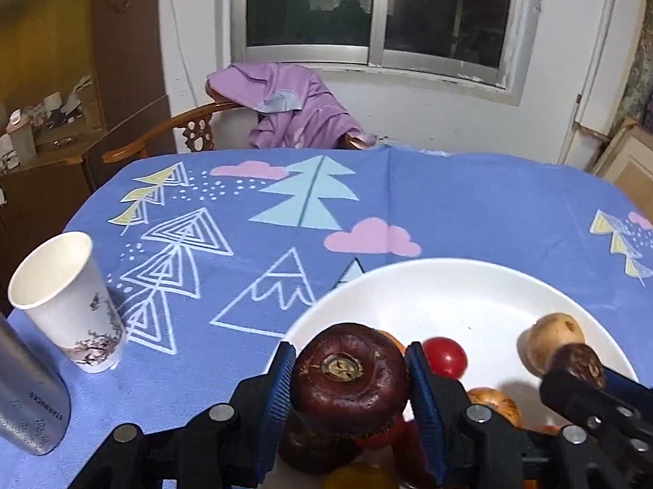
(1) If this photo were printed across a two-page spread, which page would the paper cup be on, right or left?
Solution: left
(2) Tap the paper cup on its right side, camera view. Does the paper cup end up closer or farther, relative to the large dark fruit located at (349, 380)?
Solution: farther
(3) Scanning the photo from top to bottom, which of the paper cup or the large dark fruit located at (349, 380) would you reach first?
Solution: the paper cup
